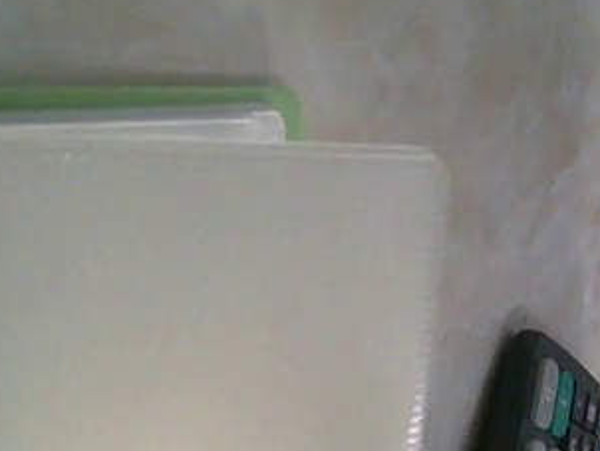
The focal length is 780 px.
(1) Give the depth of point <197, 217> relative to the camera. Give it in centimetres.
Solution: 13.1 centimetres
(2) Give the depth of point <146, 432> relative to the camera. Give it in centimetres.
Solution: 12.7 centimetres
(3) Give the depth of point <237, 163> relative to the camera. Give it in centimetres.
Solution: 13.6 centimetres
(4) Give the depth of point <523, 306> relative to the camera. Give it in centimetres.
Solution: 26.0 centimetres
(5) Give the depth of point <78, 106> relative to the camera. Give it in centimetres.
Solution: 11.1 centimetres
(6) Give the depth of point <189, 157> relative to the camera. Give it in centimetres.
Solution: 12.7 centimetres
